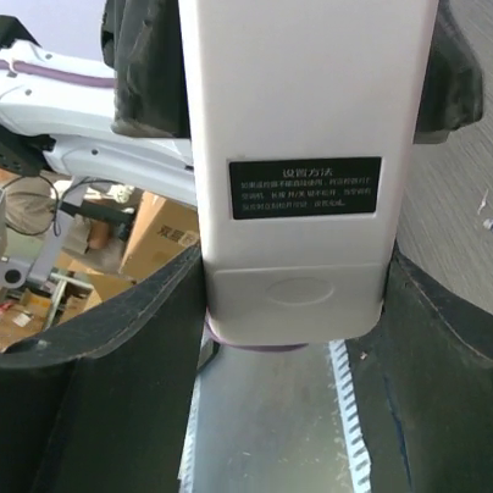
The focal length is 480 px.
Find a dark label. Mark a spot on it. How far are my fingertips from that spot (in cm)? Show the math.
Where the fingertips would meet: at (296, 257), depth ~ 14.9 cm
Dark label: at (286, 188), depth ~ 11.3 cm
Forward = object depth - fingertip depth = 11.3 - 14.9 = -3.6 cm
Right of the fingertips ~ -0.2 cm
Down from the fingertips ~ -2.1 cm
Distance = sqrt(forward**2 + right**2 + down**2) = sqrt((-3.6)**2 + (-0.2)**2 + (-2.1)**2) = 4.2 cm
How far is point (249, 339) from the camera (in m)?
0.141
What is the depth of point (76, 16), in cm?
65.2
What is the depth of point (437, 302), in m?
0.099
